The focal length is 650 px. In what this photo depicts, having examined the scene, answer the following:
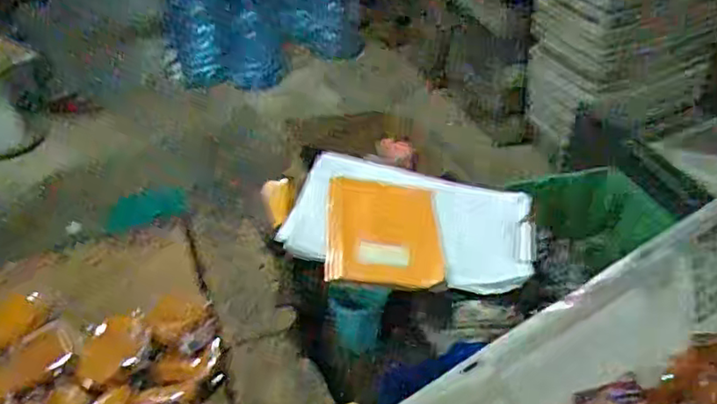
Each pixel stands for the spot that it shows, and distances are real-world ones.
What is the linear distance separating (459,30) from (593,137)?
58.0 cm

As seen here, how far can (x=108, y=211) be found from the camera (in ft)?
3.19

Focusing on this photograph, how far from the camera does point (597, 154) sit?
210.6 cm

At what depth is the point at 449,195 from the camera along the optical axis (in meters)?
0.99

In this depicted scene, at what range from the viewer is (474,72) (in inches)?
88.91

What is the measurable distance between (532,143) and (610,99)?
11.45 inches

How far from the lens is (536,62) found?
215.1 cm

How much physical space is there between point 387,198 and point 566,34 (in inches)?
51.52

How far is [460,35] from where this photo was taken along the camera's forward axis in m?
2.27

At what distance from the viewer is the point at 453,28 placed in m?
2.23

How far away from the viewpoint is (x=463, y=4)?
2188 millimetres

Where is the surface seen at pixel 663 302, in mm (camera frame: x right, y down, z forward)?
(233, 77, 494)

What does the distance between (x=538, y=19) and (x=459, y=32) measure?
27.8 cm

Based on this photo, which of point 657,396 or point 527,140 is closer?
point 657,396

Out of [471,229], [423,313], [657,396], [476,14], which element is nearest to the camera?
[657,396]

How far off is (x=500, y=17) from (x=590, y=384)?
1881 mm

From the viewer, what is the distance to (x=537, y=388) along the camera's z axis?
47.8cm

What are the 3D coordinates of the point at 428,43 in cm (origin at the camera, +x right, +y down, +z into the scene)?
(24.4, -55.5, 227.0)

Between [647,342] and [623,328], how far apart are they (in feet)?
0.09

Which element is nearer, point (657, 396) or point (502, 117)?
point (657, 396)

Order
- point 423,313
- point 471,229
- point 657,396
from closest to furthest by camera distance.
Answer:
point 657,396 < point 423,313 < point 471,229

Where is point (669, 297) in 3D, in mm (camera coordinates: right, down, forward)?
(237, 73, 496)

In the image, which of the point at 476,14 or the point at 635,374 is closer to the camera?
the point at 635,374
